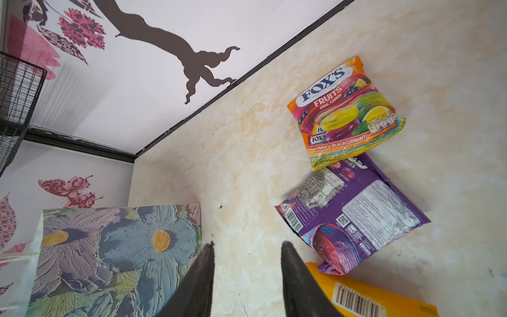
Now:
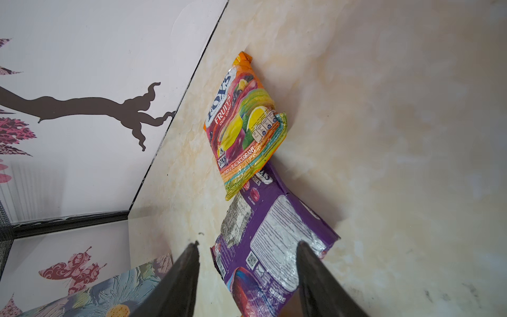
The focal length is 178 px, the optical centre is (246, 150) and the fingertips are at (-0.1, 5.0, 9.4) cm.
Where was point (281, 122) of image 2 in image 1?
[398, 124]
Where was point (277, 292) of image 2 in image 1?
[366, 247]
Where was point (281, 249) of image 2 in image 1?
[377, 218]
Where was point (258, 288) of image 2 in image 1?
[349, 241]
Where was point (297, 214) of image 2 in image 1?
[394, 196]
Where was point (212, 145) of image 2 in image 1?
[305, 123]
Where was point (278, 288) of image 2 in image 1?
[367, 244]
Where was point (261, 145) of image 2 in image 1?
[373, 136]
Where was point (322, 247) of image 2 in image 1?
[411, 224]
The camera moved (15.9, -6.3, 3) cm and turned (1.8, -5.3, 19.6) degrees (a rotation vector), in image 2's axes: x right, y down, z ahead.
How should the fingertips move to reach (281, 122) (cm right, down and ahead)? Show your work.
Same point in image 1: (398, 124)
Lens distortion: small
Corrected for the turn = (398, 124) rotated by (-1.8, 5.3, -19.6) degrees = (408, 72)
Shift in x = 408 - 281 = 127 px
Pixels from centre = 408 - 246 = 162 px
Depth = (focal length * move right - pixels from centre * move ahead) / shift = (178 * 15.9 - 162 * 3) / 127 = (2830.2 - 486) / 127 = 2344.2 / 127 = 18.5 cm
Right of the camera = (x - centre x) * depth / focal length = (281 - 246) * 18.5 / 178 = 3.6 cm
Down from the camera = (y - centre y) * depth / focal length = (122 - 150) * 18.5 / 178 = -2.9 cm
From the fingertips = (right, down, depth) - fingertips = (3.6, -2.9, 18.5) - (-0.1, 5.0, 9.4) = (3.7, -7.9, 9.1) cm
Is that point where the fingertips would close? no
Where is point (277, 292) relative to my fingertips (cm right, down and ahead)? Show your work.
Same point in image 1: (366, 247)
Lens distortion: small
Corrected for the turn = (366, 247) rotated by (-1.8, 5.3, -19.6) degrees = (423, 209)
Shift in x = 423 - 277 = 146 px
Pixels from centre = 423 - 246 = 177 px
Depth = (focal length * move right - pixels from centre * move ahead) / shift = (178 * 15.9 - 177 * 3) / 146 = (2830.2 - 531) / 146 = 2299.2 / 146 = 15.7 cm
Right of the camera ≈ 2.8 cm
Down from the camera ≈ 11.7 cm
From the fingertips = (right, down, depth) - fingertips = (2.8, 11.7, 15.7) - (-0.1, 5.0, 9.4) = (2.9, 6.7, 6.3) cm
Is that point where the fingertips would close? no
